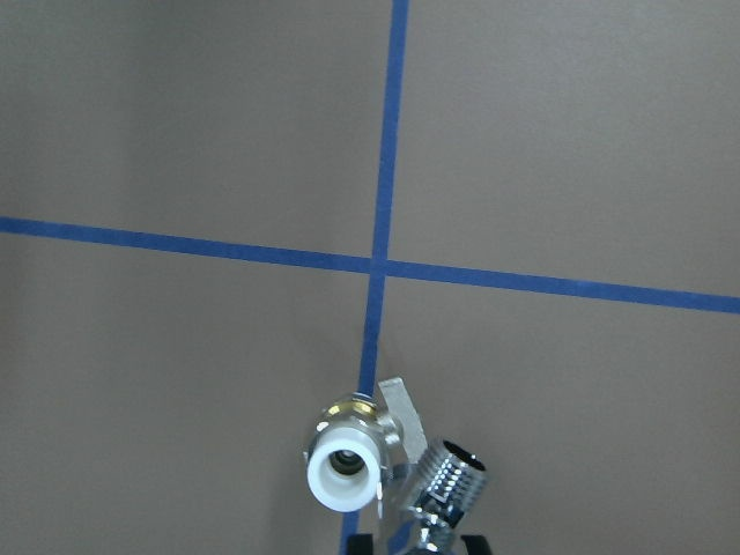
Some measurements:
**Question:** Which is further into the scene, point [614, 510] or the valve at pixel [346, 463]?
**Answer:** Point [614, 510]

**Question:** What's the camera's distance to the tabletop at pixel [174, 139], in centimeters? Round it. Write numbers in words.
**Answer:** Thirty-four centimetres

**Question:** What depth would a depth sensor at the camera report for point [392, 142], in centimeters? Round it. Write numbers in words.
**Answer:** Thirty-three centimetres

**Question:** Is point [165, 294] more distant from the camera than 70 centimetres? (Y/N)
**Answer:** N

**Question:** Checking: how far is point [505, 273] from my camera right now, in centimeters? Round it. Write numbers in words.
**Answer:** Thirty-three centimetres

